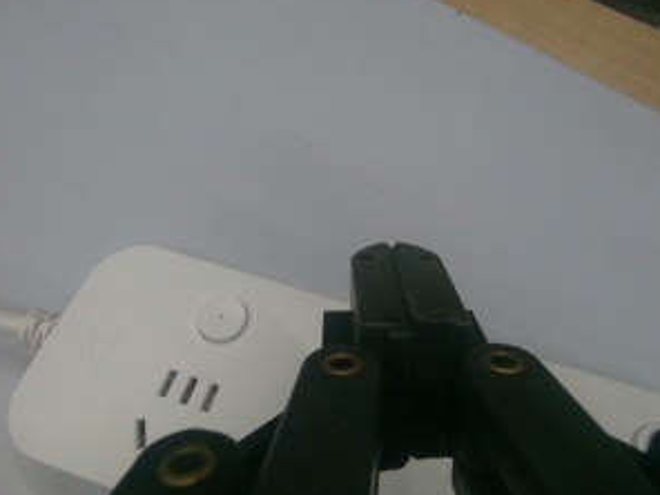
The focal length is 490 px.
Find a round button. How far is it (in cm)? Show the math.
Position in the image: (221, 319)
Endpoints: (197, 318), (246, 318)
Size in the image = 246 - 197 = 49 px
Physical size ≈ 1.4 cm
Depth = focal length · physical size / size in the image = 490 · 1.4 / 49 = 14.0 cm
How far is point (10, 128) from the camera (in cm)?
22.1
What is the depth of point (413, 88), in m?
0.236
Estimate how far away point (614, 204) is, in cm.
20.5
